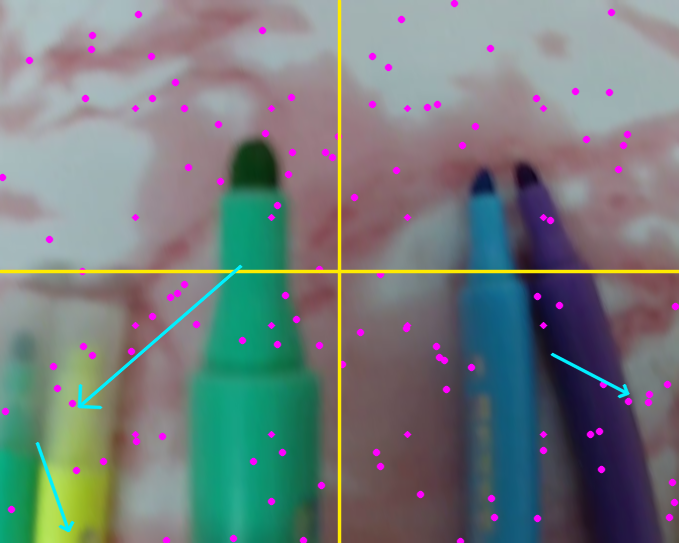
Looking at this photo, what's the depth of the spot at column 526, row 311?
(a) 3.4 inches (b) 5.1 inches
(b)
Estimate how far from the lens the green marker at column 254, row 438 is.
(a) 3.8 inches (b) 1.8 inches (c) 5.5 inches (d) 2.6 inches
(d)
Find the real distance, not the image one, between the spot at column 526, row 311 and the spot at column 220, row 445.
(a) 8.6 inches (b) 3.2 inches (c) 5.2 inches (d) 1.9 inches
(b)
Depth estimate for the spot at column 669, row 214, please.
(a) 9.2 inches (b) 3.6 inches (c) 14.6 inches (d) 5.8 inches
(d)
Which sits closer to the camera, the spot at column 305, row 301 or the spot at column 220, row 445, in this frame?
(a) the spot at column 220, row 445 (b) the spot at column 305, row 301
(a)
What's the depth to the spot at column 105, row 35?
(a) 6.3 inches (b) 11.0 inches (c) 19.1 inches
(a)
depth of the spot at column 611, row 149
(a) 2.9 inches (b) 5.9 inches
(b)
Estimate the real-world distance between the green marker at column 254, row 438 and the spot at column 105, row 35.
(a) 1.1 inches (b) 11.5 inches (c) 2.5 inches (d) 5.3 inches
(d)
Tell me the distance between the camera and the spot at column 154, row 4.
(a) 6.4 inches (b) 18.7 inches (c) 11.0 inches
(a)
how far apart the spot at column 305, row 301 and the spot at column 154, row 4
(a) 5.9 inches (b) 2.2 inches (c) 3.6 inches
(c)
